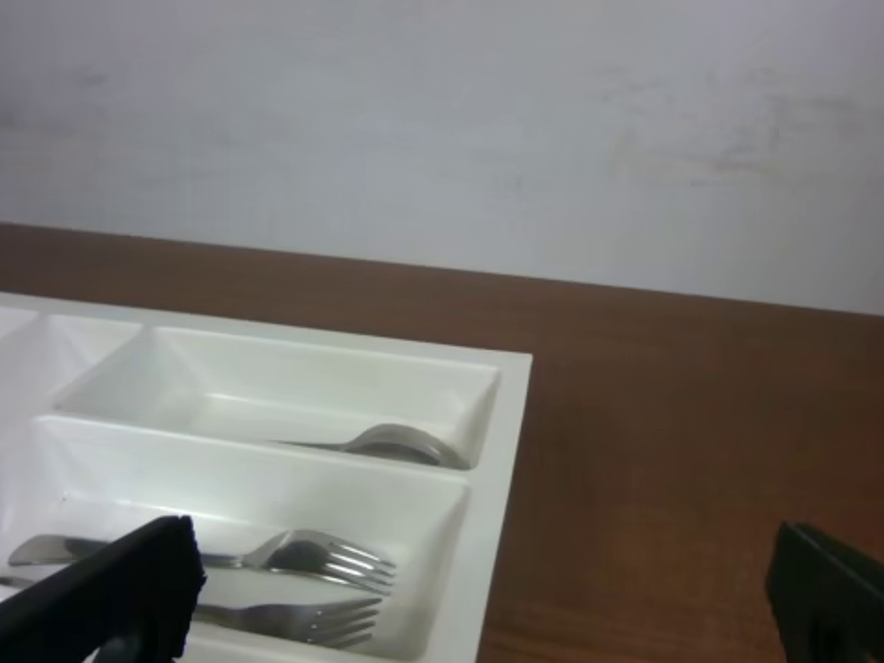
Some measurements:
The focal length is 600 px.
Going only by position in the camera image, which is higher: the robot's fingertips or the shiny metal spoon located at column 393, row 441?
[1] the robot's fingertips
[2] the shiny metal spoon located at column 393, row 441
[2]
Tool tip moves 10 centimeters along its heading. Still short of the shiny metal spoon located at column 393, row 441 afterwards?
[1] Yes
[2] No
[1]
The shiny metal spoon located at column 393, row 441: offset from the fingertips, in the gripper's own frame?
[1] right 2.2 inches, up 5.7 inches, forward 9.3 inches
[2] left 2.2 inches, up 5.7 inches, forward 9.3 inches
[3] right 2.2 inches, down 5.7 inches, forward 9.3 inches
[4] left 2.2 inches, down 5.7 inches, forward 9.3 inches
[4]
